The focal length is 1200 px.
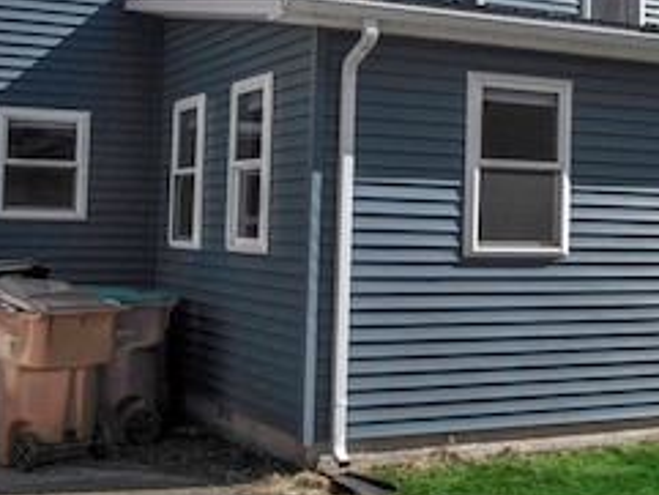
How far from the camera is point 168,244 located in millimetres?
11348

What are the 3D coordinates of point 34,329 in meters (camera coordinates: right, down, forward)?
(-2.03, 0.56, 8.83)

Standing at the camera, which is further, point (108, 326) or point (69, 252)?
point (69, 252)

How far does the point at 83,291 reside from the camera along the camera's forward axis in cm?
943

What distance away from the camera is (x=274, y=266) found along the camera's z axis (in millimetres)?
8755

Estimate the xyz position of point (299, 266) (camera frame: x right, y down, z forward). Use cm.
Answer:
(-19, 12, 832)

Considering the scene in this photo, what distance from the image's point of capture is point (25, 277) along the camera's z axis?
1060 cm

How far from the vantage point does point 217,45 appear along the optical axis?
10.4m

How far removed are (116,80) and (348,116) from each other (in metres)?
4.54

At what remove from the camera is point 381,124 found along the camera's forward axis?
27.3ft

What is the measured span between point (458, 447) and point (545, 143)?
2.31 metres

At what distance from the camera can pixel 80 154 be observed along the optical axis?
1188 centimetres

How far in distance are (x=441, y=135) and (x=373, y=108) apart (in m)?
0.58

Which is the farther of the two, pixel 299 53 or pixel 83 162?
pixel 83 162

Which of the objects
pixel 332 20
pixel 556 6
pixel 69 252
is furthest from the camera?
pixel 556 6

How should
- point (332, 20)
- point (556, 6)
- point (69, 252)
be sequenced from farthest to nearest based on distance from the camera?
point (556, 6)
point (69, 252)
point (332, 20)

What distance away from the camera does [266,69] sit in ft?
29.8

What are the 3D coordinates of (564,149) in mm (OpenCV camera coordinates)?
(1758, -733, 8861)

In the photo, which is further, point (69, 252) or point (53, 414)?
point (69, 252)

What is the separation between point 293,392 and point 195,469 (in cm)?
94

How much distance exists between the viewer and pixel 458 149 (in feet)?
28.2

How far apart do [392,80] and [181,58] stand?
3.59m

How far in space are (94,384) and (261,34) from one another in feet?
9.42
